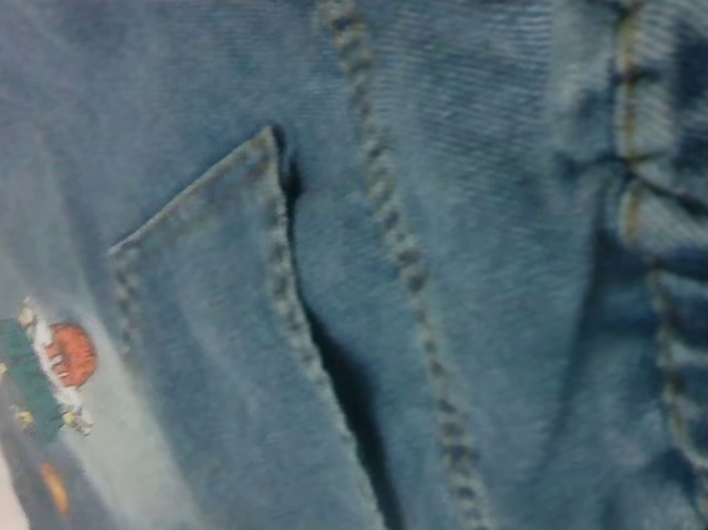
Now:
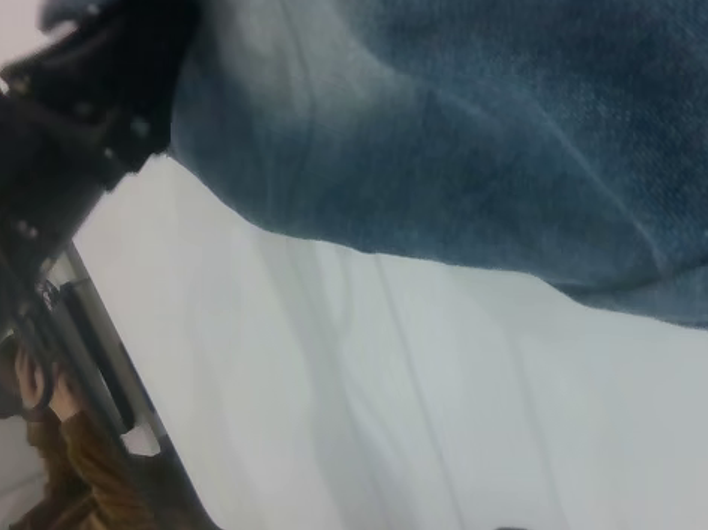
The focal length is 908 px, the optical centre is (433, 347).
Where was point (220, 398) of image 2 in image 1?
out of view
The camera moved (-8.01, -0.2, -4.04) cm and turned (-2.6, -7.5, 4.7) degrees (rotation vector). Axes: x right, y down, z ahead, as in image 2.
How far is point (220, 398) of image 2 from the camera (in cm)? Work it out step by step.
Same point in image 1: out of view, so can't triangulate
Depth ~ 70.8 cm
